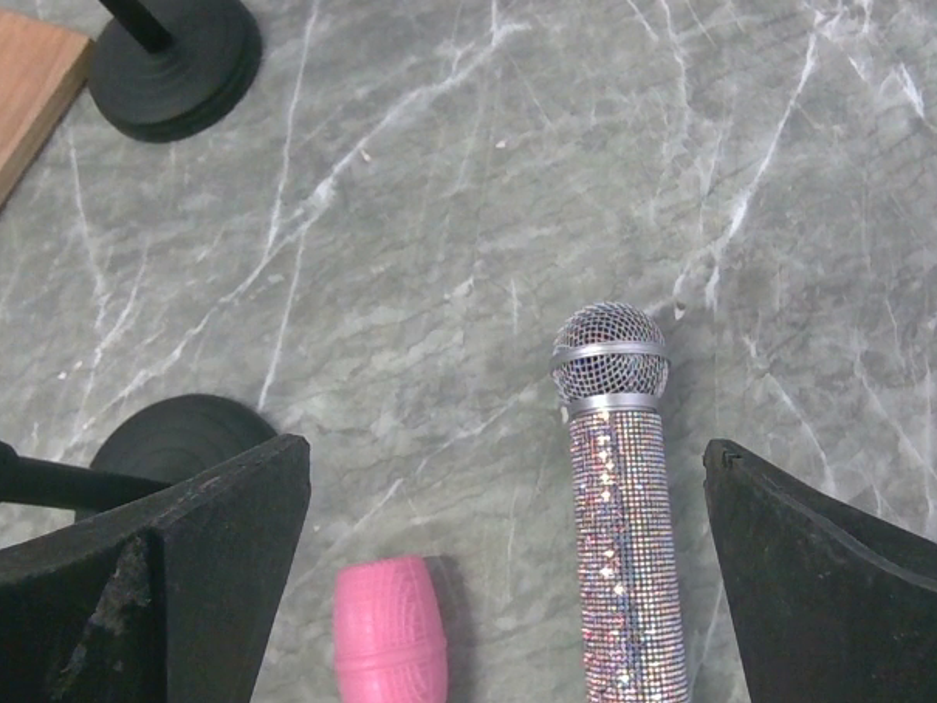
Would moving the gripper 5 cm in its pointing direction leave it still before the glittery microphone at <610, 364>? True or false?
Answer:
true
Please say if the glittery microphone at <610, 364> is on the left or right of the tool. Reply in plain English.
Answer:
From the hand's current position, the glittery microphone at <610, 364> is to the right.
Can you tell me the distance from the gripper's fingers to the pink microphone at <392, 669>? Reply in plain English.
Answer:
The pink microphone at <392, 669> lies roughly 14.9 cm from the fingertips.
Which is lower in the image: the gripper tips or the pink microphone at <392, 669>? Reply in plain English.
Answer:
In the image, the pink microphone at <392, 669> appears lower than the gripper tips.
